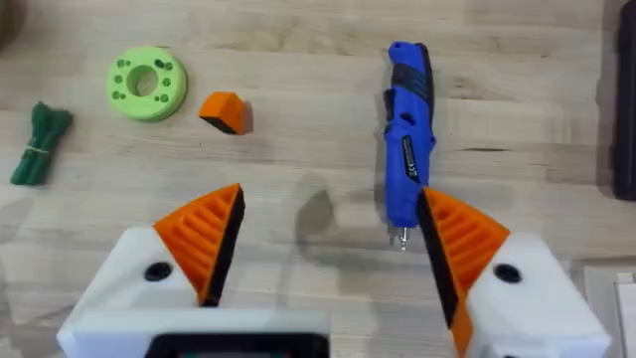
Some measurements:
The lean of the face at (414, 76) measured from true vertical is 86 deg.
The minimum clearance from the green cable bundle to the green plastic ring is 2.2 in.
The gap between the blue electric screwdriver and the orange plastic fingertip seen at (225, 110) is 6.2 in.
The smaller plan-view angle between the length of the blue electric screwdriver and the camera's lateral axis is 88 deg.
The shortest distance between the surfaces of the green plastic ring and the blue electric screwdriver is 9.0 in.
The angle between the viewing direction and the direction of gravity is 5 deg.
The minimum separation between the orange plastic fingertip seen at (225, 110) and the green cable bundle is 7.3 in.
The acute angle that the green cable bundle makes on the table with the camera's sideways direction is 74 deg.
